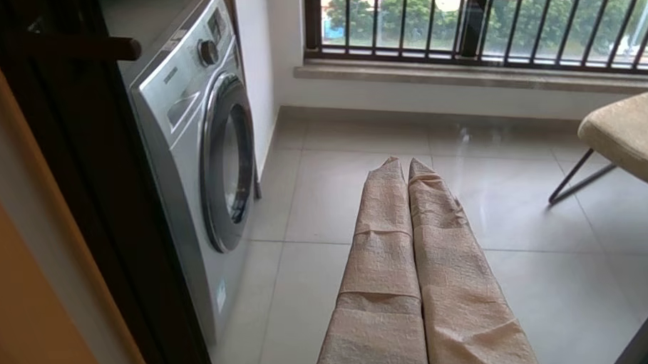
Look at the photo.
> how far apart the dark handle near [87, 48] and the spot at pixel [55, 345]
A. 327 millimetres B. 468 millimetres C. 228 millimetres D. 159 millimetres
B.
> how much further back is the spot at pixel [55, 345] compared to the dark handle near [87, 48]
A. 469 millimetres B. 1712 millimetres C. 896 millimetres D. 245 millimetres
D.
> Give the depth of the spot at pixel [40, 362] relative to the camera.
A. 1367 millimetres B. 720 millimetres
B.
